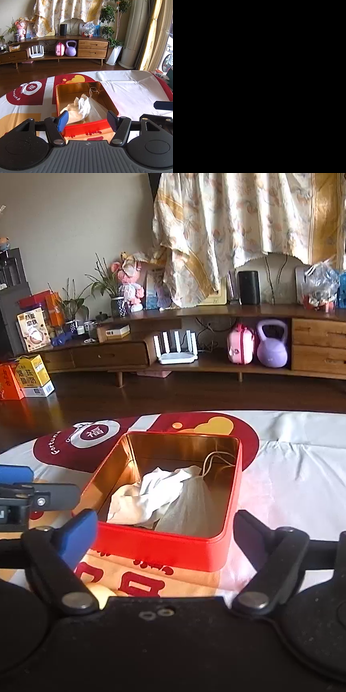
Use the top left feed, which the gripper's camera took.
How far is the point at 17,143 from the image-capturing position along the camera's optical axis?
0.158 ft

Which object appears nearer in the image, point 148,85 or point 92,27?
point 148,85

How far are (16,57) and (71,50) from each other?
0.925 m

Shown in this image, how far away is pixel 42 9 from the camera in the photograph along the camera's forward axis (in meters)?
1.067

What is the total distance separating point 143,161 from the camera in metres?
0.037

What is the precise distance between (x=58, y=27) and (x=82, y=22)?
17.30 inches

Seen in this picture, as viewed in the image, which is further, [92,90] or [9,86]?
[9,86]

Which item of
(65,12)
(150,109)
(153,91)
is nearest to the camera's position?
(150,109)

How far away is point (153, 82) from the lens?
0.507 metres

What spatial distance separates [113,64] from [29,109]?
69.10 inches

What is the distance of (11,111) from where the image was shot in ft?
0.965

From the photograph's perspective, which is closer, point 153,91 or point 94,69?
point 153,91

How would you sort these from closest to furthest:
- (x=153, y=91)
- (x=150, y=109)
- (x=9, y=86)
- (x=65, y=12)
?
1. (x=150, y=109)
2. (x=153, y=91)
3. (x=9, y=86)
4. (x=65, y=12)

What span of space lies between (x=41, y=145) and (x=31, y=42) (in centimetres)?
173.6

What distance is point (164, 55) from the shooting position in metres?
1.403

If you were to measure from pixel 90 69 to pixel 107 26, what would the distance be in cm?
84.8

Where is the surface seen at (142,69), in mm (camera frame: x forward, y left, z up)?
(1600, -1029, 313)

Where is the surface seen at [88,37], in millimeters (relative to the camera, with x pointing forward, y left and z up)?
(1518, -26, 815)

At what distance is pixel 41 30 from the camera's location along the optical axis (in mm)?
1340

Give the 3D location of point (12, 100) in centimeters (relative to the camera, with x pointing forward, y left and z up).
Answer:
(33.6, 31.4, -6.0)

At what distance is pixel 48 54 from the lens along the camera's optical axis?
1588 mm

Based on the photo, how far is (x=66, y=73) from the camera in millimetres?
1446

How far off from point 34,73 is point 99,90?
4.193 ft
